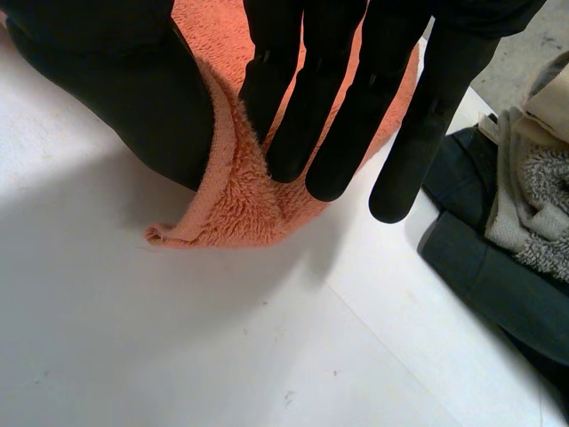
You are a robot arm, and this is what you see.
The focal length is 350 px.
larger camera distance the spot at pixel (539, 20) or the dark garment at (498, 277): spot at pixel (539, 20)
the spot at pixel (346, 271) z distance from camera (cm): 17
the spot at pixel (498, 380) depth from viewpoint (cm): 19
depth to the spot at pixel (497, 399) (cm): 18
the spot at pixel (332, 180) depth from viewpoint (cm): 13
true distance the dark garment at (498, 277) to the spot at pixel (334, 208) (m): 0.10
